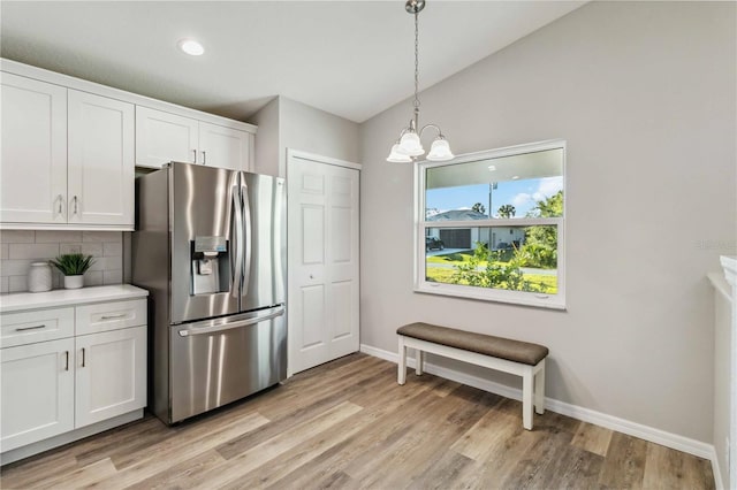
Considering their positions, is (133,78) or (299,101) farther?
(299,101)

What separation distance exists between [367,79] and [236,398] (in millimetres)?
2904

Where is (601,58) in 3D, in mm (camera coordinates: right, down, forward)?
(1654, -1327, 2484)

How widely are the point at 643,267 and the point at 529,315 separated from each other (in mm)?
839

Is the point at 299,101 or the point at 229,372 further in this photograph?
the point at 299,101

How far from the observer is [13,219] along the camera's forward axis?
2223mm

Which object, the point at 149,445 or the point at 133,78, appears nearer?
the point at 149,445

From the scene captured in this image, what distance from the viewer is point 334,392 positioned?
3004 mm

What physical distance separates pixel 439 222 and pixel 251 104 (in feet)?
6.98

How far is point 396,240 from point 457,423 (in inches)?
70.7

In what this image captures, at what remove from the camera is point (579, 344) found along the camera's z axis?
2.59m

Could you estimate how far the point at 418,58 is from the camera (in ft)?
9.63

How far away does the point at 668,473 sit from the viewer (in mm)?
1998

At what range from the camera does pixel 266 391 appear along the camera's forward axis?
301 centimetres

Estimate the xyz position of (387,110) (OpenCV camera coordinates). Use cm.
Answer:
(20, -142, 372)

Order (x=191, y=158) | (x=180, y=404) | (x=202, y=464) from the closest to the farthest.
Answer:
1. (x=202, y=464)
2. (x=180, y=404)
3. (x=191, y=158)

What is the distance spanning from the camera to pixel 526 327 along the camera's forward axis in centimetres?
284

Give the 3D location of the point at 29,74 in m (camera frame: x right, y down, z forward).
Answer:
(-2.17, -1.10, 2.24)

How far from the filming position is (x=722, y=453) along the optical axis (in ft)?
5.96

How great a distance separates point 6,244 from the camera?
245cm

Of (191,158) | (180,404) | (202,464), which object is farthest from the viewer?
(191,158)

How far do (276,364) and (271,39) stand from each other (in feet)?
8.34

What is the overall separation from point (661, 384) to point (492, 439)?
1.15 meters
